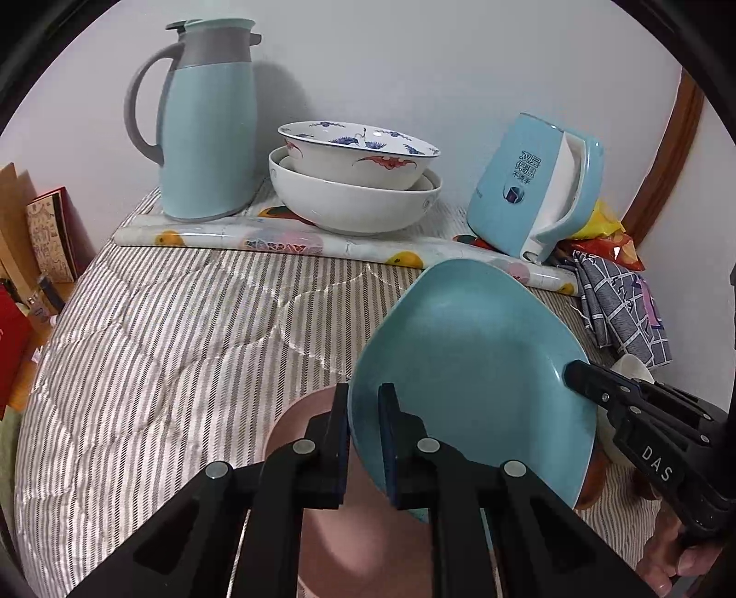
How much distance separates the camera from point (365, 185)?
23.9 centimetres

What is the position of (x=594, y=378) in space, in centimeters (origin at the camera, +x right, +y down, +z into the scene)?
(13.8, 3.5, 12.5)

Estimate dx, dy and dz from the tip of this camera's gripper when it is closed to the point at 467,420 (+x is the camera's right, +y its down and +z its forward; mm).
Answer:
(57, 20, 10)

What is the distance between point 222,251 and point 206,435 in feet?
0.607

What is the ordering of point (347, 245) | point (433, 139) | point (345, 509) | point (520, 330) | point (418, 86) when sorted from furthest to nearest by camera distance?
point (433, 139) → point (418, 86) → point (347, 245) → point (520, 330) → point (345, 509)

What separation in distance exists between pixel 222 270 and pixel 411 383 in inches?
8.10

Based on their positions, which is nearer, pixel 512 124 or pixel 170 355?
pixel 170 355

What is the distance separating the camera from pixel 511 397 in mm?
149

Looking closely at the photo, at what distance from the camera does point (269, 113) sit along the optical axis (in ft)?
1.002

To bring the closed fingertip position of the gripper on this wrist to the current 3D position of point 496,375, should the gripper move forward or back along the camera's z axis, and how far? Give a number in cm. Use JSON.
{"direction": "forward", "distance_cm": 2.4}

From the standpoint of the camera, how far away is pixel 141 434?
0.455 feet

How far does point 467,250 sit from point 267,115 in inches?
12.97

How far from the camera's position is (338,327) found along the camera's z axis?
230 mm

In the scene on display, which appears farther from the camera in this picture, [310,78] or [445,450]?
[310,78]

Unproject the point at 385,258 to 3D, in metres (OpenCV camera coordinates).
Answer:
(0.022, -0.061, 0.277)

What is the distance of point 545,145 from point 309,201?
294 millimetres

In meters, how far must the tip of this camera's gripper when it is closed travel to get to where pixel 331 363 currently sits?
0.082

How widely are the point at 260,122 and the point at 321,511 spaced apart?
1.481ft

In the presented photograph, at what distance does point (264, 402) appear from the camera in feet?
0.589

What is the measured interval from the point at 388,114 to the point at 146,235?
0.353 m

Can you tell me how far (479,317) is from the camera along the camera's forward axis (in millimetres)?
166

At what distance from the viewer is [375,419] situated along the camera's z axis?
0.115 meters

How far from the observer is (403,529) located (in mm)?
134

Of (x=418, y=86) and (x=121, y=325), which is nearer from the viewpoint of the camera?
(x=121, y=325)

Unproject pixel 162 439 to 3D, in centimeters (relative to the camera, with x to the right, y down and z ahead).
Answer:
(-13.5, 8.0, 14.2)

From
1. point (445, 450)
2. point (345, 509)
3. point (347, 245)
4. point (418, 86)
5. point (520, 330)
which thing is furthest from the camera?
point (418, 86)

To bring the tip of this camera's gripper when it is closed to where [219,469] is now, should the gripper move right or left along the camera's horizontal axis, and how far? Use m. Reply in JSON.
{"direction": "left", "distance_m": 0.041}
